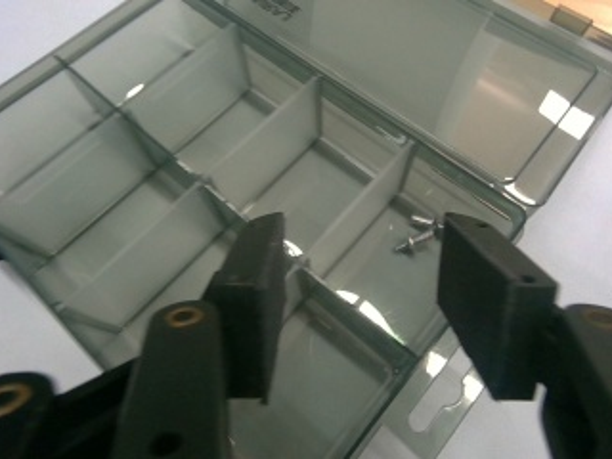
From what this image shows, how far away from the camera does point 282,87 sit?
0.707 feet

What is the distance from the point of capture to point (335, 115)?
208 mm

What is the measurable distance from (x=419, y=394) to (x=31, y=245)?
0.161 metres

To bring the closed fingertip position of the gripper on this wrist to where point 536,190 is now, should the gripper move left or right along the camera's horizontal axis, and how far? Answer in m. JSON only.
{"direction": "right", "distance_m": 0.093}

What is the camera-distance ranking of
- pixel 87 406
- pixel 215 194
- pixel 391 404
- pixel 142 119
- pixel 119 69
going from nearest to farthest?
1. pixel 87 406
2. pixel 391 404
3. pixel 215 194
4. pixel 142 119
5. pixel 119 69

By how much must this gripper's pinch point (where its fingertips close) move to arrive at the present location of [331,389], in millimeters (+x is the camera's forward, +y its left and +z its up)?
(48, 4, -55)

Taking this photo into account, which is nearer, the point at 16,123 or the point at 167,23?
the point at 16,123

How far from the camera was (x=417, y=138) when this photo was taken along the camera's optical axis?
15.4 cm

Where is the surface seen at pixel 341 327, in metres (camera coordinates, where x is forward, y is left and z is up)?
(0.168, -0.014, -0.040)

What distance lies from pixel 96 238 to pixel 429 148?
0.149m

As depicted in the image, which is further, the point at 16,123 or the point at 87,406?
the point at 16,123

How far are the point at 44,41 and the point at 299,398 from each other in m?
0.243

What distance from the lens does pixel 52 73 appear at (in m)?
0.186

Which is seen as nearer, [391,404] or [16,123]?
[391,404]

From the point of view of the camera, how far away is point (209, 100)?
0.666 ft

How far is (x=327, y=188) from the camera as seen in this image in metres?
0.194

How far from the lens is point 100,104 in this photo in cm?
18.8

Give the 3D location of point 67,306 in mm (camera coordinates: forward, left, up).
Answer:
(137, 77, -25)

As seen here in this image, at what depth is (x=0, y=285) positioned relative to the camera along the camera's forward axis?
0.609 ft

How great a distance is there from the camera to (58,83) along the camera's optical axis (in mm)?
191

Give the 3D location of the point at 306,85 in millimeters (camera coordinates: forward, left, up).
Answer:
(167, -1, 58)

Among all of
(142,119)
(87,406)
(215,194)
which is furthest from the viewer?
(142,119)

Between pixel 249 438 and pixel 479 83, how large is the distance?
7.81 inches

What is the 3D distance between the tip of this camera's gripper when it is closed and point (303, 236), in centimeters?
7.5

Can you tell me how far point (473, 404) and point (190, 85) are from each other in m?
0.178

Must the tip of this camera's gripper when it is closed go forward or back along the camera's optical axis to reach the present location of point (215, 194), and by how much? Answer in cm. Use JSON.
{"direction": "forward", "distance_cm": 4.3}

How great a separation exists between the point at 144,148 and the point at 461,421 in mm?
173
